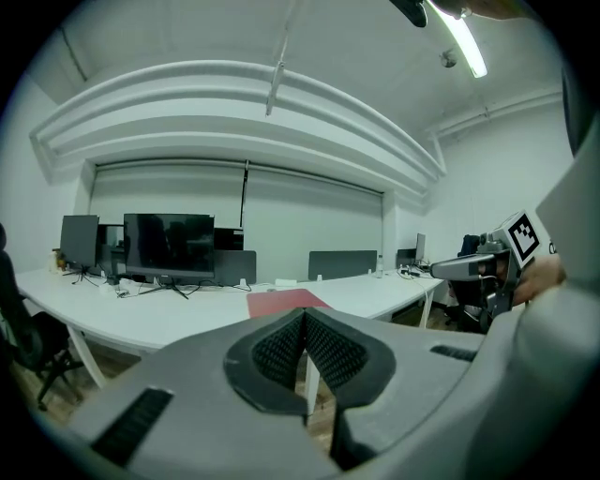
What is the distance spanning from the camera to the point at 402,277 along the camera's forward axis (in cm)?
119.5

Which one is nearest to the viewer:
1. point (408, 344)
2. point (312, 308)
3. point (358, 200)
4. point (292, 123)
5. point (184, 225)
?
point (408, 344)

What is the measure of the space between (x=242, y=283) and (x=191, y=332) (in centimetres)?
53.1

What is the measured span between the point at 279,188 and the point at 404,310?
8.296ft

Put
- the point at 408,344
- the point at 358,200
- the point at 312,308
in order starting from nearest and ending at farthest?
the point at 408,344 < the point at 312,308 < the point at 358,200

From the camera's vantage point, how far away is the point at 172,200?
0.95m

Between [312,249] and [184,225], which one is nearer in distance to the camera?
[184,225]

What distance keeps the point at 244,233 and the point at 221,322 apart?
82.1cm

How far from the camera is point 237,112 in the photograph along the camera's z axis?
840mm

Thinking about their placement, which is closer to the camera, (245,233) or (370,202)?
(245,233)

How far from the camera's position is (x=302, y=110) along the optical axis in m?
0.81

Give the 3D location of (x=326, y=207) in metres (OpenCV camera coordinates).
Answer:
(0.271, -0.333, 1.487)

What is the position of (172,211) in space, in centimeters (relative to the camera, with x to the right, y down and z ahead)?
(-109.6, -23.3, 95.6)

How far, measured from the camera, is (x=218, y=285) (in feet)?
2.81

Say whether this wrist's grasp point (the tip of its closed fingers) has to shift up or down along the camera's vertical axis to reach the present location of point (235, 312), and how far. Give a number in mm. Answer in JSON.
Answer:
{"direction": "down", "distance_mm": 292}

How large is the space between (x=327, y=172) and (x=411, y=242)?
161.9cm

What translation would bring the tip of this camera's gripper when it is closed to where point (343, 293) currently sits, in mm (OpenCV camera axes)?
(269, 311, 767)

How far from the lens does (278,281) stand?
0.99 metres

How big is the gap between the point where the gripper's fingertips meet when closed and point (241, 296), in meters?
0.80

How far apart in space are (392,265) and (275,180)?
68.96 inches

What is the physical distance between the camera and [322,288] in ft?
3.22

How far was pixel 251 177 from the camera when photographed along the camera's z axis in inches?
47.26

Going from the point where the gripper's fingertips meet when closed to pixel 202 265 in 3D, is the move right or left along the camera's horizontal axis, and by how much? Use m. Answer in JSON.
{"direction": "left", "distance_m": 0.570}

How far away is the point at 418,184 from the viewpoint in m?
1.77

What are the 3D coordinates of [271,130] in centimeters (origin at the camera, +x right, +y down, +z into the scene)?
(-25.2, -90.6, 100.8)

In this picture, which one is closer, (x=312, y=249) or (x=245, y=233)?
(x=245, y=233)

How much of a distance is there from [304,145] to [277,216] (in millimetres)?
715
